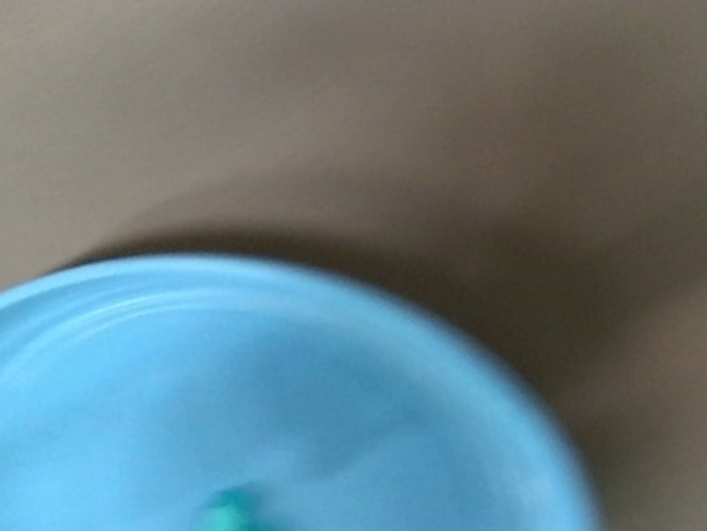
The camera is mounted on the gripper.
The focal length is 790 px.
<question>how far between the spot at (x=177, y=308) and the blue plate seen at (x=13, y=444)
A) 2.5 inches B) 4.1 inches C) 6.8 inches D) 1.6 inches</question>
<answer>A</answer>
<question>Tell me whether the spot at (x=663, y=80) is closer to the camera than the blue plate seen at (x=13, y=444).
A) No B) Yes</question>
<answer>B</answer>
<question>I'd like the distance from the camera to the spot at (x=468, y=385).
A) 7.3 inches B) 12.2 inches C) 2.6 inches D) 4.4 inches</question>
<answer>A</answer>
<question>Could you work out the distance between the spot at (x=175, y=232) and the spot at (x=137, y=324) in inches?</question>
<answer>1.0 inches</answer>
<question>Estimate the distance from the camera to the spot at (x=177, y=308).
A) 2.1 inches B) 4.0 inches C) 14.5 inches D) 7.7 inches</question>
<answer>D</answer>
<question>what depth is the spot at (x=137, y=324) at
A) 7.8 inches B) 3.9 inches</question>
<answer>A</answer>
